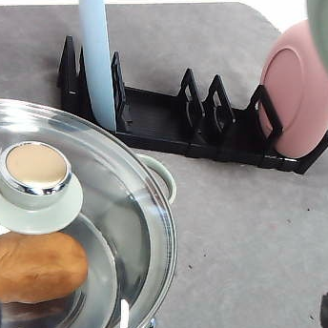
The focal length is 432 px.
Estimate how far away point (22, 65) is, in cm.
64.3
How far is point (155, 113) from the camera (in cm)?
67.7
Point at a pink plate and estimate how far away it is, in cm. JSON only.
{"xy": [294, 92], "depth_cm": 61.2}
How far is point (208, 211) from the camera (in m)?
0.59
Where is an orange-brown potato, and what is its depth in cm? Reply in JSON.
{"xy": [28, 267], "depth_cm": 34.8}
